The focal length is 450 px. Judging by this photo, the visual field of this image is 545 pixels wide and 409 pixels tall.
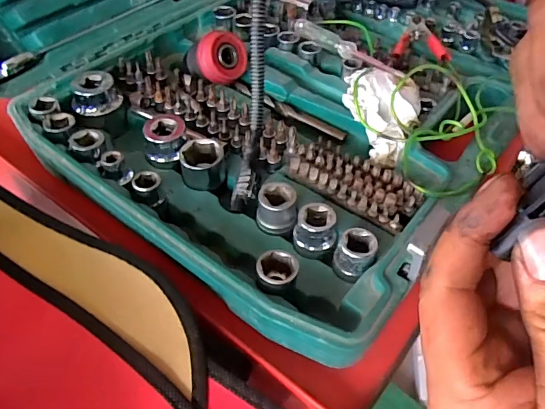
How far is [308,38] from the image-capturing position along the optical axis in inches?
16.70

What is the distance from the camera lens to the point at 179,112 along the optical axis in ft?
1.234

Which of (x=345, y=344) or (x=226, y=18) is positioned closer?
(x=345, y=344)

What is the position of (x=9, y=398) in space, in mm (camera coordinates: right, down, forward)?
(-127, 93, 217)

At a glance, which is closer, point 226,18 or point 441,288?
point 441,288

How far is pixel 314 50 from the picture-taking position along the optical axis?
41.5 cm

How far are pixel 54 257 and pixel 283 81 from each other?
0.241 m

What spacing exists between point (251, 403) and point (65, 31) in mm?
351

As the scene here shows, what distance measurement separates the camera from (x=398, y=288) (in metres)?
0.249

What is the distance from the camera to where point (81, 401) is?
221 mm

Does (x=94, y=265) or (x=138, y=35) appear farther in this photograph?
(x=138, y=35)

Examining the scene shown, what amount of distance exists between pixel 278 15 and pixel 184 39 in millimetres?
101

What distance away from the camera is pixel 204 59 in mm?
376

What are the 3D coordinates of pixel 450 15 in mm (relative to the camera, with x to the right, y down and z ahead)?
(193, -204, 488)

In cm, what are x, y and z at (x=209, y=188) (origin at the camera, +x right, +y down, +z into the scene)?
(-4.6, -1.1, 32.9)

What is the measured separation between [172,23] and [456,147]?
0.294m

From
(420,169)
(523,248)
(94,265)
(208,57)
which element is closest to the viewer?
(523,248)

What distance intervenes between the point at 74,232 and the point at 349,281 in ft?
0.573

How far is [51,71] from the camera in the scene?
0.380 metres

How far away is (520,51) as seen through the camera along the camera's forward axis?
6.61 inches

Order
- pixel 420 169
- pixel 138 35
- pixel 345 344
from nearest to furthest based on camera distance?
pixel 345 344
pixel 420 169
pixel 138 35

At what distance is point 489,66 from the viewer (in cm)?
43.0

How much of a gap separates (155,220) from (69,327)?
76 mm
